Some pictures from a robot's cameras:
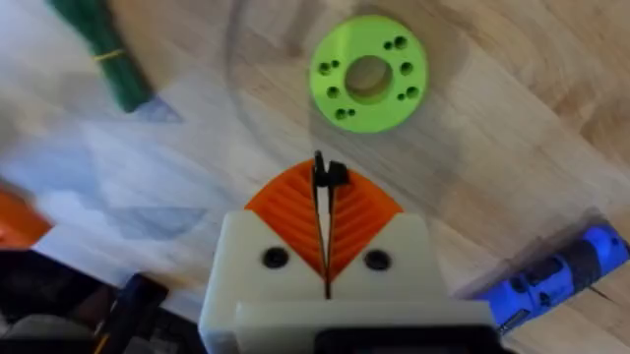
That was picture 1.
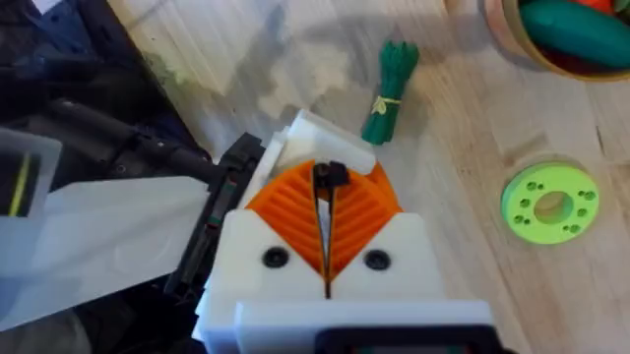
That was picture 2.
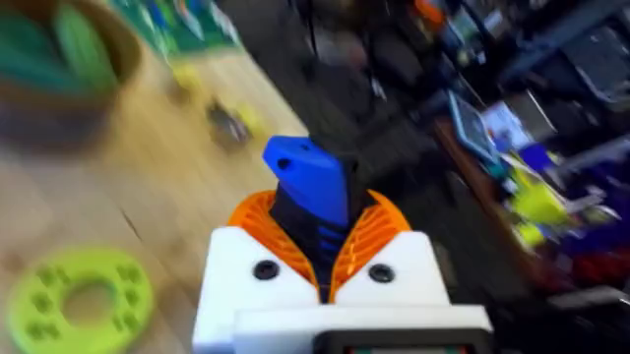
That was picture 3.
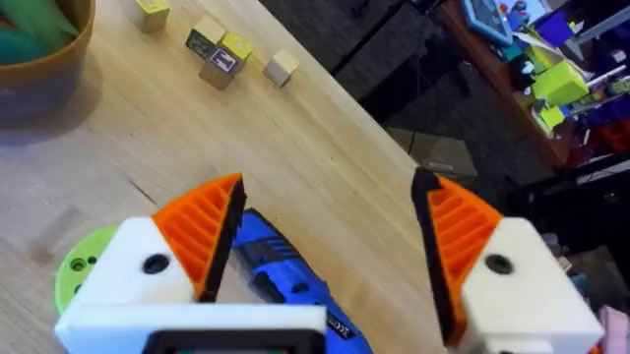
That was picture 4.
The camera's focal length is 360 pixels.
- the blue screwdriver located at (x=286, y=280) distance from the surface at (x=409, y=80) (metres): 1.257
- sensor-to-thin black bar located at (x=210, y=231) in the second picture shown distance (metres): 0.207
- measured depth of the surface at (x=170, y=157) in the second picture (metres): 0.217
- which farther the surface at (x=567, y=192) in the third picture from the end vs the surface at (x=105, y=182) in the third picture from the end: surface at (x=567, y=192) in the third picture from the end
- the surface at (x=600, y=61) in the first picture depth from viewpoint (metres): 0.283
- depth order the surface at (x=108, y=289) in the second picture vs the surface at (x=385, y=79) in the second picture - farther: surface at (x=385, y=79) in the second picture
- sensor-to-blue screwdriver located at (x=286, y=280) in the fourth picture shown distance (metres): 0.325
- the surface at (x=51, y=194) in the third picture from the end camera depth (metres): 0.143
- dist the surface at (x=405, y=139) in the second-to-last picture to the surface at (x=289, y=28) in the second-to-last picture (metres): 1.170
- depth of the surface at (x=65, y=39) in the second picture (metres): 0.363
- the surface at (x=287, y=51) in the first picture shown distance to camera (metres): 0.286
